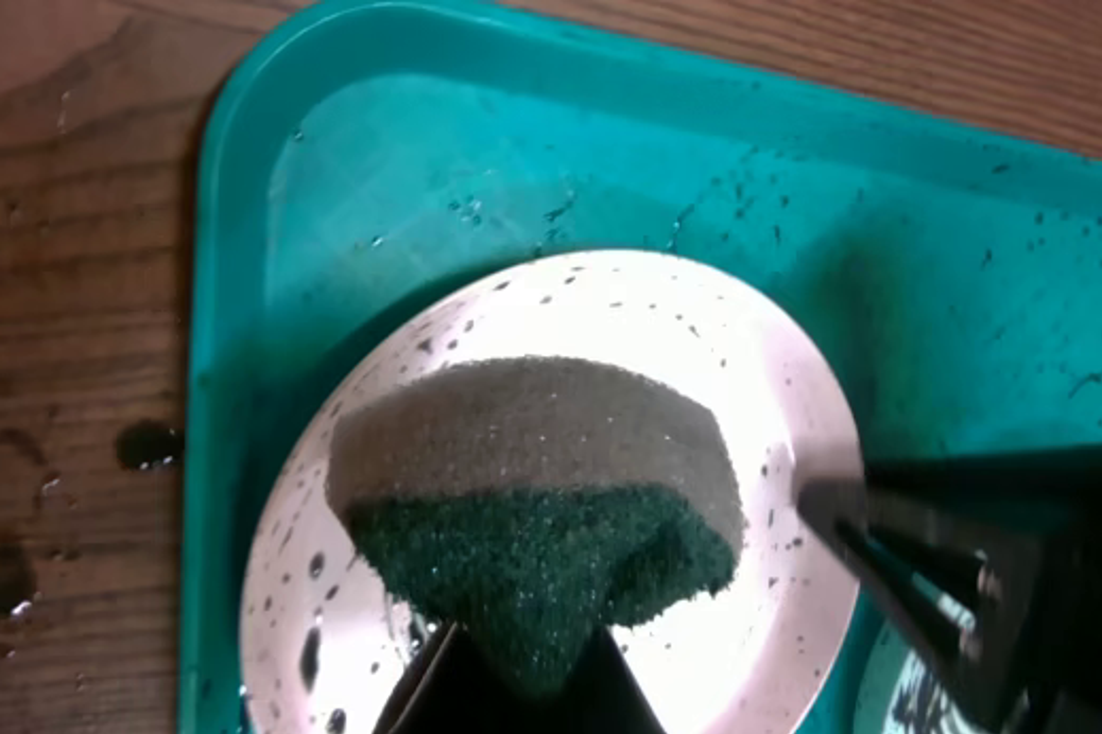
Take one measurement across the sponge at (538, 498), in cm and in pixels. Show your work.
Physical size: about 4.4 cm
Opposite edges: (391, 590), (694, 402)
Size in the image = sqrt((694 - 391)^2 + (590 - 402)^2) = 357 px
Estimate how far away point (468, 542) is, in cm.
7.4
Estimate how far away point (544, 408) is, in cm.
8.3
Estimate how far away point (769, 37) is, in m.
0.20
